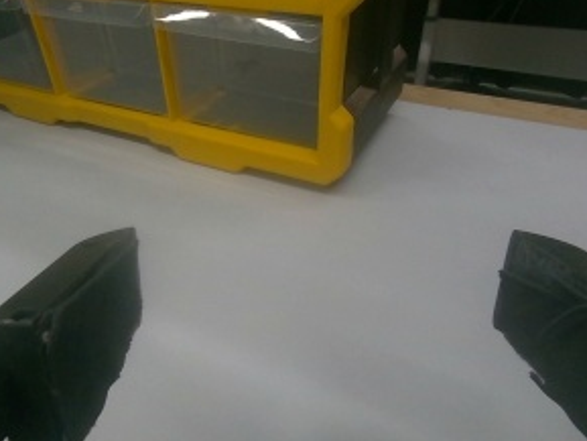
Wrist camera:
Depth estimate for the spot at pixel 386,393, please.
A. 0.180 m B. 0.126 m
A
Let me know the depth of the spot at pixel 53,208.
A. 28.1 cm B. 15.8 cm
A
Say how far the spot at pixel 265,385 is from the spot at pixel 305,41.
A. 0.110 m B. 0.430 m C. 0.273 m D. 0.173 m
D
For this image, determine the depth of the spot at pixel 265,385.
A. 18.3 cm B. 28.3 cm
A
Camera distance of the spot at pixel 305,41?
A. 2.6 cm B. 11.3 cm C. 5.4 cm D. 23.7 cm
D
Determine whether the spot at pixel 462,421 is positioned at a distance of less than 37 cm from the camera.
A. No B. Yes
B
